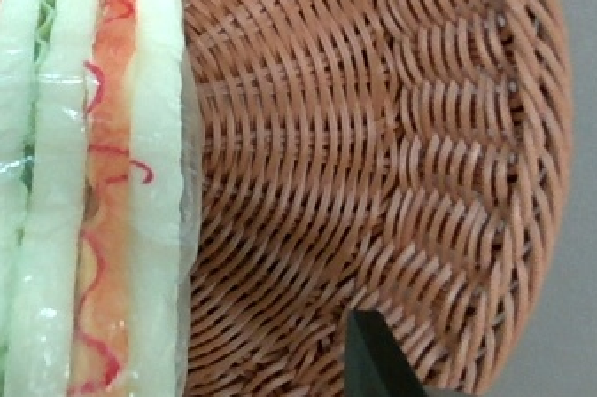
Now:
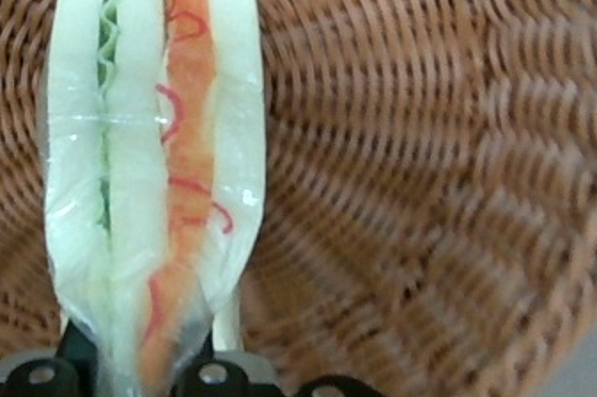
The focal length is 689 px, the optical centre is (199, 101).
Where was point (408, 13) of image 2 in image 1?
[326, 71]
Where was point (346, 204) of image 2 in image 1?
[262, 257]
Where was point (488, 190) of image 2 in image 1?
[398, 245]
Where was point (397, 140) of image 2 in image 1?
[313, 195]
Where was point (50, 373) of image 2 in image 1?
on the gripper
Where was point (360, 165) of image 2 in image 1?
[277, 219]
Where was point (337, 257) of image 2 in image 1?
[252, 311]
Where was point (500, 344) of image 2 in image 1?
out of view
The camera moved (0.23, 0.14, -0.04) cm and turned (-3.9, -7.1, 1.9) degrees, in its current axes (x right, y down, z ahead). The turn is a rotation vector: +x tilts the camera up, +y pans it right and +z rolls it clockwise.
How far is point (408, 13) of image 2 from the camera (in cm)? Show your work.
In image 1: (326, 71)
Lens distortion: small
Corrected for the turn = (326, 71) rotated by (3.9, 7.1, -1.9) degrees = (416, 16)
Disparity in x = 416 - 408 = 8 px, too small to triangulate
Depth by eye ≈ 22.7 cm
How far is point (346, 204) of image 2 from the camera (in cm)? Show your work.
In image 1: (262, 257)
Lens distortion: small
Corrected for the turn = (262, 257) rotated by (3.9, 7.1, -1.9) degrees = (353, 207)
Disparity in x = 353 - 346 = 7 px, too small to triangulate
Depth by eye ≈ 24.4 cm
